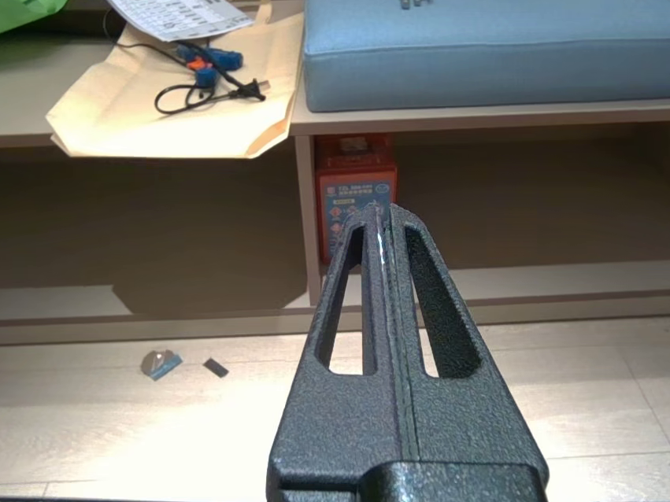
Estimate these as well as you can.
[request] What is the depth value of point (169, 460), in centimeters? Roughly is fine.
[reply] 76 centimeters from the camera.
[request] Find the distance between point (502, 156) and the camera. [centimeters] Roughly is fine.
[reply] The camera is 119 centimeters from point (502, 156).
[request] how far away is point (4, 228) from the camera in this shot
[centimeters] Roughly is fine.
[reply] Estimated at 104 centimeters.
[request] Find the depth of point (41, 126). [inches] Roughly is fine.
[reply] 26 inches, roughly.
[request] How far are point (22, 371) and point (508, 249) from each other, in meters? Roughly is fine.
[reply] 0.90 meters
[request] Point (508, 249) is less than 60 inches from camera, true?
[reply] yes
